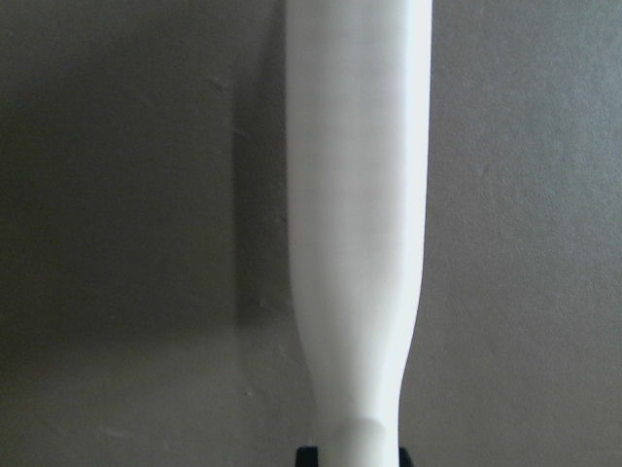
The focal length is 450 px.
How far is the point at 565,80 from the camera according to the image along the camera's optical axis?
19.3cm

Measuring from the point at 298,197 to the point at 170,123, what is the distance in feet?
0.316

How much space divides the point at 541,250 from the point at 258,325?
0.130 m

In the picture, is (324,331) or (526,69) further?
(526,69)

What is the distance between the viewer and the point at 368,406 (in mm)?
109

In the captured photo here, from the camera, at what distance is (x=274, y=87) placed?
188 mm

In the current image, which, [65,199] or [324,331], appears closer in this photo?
[324,331]

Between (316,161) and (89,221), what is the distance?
0.122 metres

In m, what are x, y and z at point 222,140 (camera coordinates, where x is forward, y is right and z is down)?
(0.189, -0.038, -0.038)

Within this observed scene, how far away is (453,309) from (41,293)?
7.05 inches

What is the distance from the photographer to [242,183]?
19.1 cm

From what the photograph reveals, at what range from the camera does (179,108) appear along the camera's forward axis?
187 millimetres

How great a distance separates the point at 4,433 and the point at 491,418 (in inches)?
8.55

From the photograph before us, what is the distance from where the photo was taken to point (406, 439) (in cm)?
20.5

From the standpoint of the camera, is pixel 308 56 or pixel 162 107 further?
pixel 162 107

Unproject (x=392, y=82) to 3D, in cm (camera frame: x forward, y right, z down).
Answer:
(11.6, 2.1, -3.9)

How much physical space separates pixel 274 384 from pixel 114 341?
0.237ft

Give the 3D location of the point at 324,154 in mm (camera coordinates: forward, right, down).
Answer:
(114, 3, -20)

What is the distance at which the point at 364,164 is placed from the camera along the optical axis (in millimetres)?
113

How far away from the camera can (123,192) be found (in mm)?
190

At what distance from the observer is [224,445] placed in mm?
201
